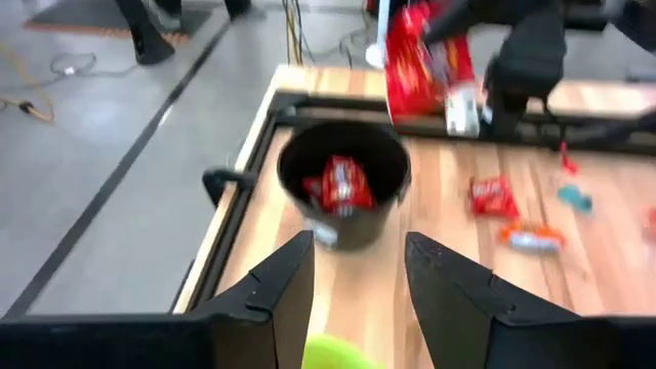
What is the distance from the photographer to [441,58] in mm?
234

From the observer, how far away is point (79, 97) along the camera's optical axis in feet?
6.684

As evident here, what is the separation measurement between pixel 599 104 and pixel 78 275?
174.9cm

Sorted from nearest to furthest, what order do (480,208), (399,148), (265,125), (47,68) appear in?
(399,148), (480,208), (265,125), (47,68)

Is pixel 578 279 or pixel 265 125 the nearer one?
pixel 578 279

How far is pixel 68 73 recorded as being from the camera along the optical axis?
2.189 meters

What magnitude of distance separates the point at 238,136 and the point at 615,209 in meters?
1.611

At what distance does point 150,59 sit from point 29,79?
0.792 meters

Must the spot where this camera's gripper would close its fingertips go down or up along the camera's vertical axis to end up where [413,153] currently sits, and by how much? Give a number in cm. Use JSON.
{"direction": "up", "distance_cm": 7.3}

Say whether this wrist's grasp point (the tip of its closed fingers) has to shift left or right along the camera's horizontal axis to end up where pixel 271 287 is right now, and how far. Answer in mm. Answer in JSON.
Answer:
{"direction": "left", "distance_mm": 22}

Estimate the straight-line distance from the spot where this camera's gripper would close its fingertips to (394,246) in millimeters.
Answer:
333

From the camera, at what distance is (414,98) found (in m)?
0.254

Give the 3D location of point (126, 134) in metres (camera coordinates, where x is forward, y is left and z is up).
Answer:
(1.820, 1.129, 0.291)

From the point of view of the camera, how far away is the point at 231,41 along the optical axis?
7.710 ft

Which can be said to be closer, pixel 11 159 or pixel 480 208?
pixel 480 208

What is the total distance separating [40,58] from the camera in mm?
2307

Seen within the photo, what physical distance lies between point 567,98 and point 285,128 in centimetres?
50.0

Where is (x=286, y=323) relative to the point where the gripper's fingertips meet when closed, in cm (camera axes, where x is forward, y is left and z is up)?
(-4.4, 1.9, -0.8)

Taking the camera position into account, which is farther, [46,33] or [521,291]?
[46,33]

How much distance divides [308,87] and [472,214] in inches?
14.74

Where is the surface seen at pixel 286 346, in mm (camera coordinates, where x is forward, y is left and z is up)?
(67, 9, -32)

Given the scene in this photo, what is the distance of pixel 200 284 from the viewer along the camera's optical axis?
395 mm

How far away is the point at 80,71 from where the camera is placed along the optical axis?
220.1 centimetres

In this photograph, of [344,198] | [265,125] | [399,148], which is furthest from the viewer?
[265,125]

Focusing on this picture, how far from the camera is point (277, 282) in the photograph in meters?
0.070

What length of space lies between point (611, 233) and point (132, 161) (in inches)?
74.50

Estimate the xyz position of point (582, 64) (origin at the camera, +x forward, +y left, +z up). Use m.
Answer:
(1.896, -1.454, 0.713)
